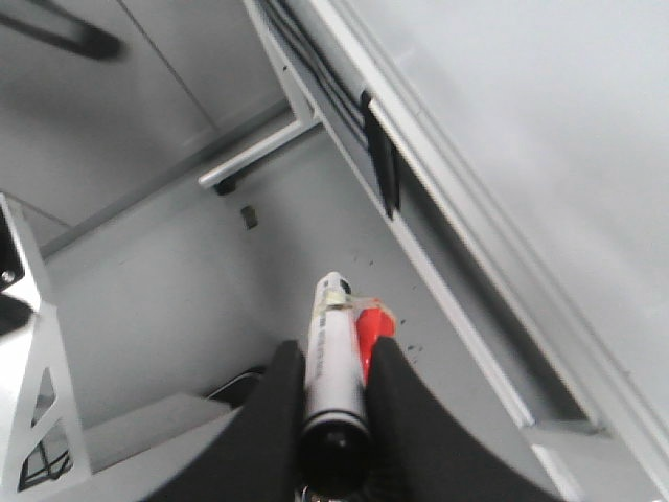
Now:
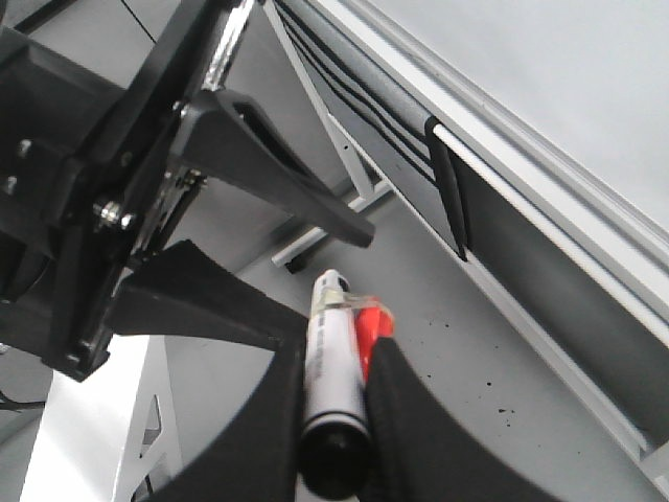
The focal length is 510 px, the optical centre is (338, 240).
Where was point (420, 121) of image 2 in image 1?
[357, 91]
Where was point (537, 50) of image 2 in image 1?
[480, 96]
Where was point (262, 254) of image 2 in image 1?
[188, 172]
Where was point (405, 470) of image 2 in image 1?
on the gripper
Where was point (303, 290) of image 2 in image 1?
[230, 213]
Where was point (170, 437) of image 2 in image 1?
[66, 402]
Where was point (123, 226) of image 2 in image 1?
out of view
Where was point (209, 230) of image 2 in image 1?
[127, 144]
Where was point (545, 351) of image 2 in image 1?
[455, 319]
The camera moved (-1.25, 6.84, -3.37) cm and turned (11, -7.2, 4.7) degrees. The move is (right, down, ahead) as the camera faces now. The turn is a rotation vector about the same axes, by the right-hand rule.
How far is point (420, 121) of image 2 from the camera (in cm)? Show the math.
Match in image 1: (357, 91)
Lens distortion: small
Without the rotation = (357, 91) rotated by (-11, 7.2, -4.7) degrees = (412, 188)
Disparity in y = 188 − 121 = 67 px
Pixels from centre = 188 − 240 = -52 px
Depth = (focal length × move down − pixels from centre × move ahead) ÷ disparity = (510 × 6.84 − (-52) × (-3.37)) ÷ 67 = (3488.4 − 175.24) ÷ 67 = 3313.16 ÷ 67 = 49.5 cm
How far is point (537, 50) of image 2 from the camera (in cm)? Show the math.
Match in image 1: (480, 96)
Lens distortion: small
Without the rotation = (480, 96) rotated by (-11, 7.2, -4.7) degrees = (537, 180)
Disparity in y = 180 − 50 = 130 px
Pixels from centre = 180 − 240 = -60 px
Depth = (focal length × move down − pixels from centre × move ahead) ÷ disparity = (510 × 6.84 − (-60) × (-3.37)) ÷ 130 = (3488.4 − 202.2) ÷ 130 = 3286.2 ÷ 130 = 25.3 cm
